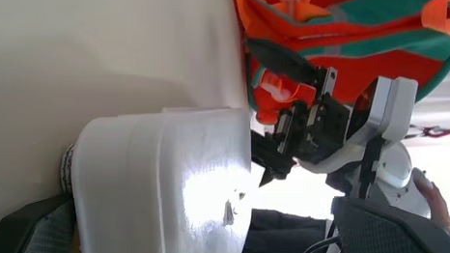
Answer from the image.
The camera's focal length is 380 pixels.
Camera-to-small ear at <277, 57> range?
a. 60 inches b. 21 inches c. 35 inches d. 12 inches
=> d
